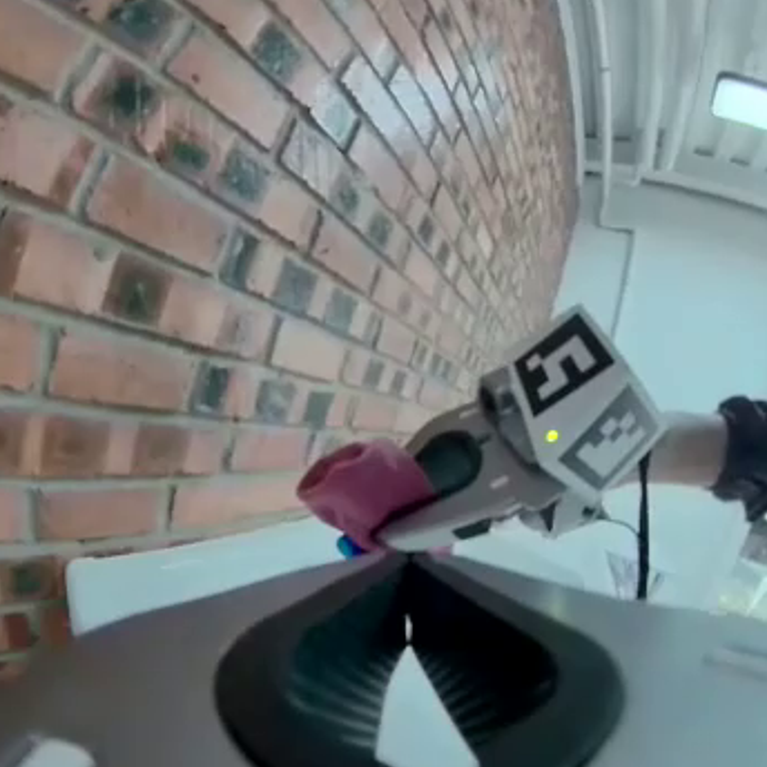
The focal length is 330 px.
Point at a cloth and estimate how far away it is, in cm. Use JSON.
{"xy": [366, 487], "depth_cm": 20.3}
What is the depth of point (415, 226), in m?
0.47
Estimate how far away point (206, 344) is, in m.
0.27
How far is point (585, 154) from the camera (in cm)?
158.6
